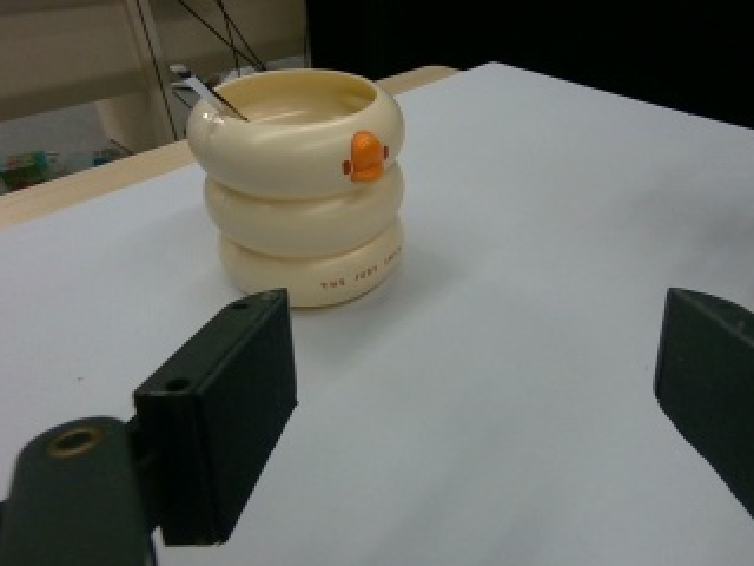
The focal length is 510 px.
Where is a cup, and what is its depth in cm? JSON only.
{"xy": [305, 180], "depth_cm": 21.9}
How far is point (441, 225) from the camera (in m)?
0.342
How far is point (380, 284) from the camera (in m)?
0.289
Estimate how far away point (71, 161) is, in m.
1.675
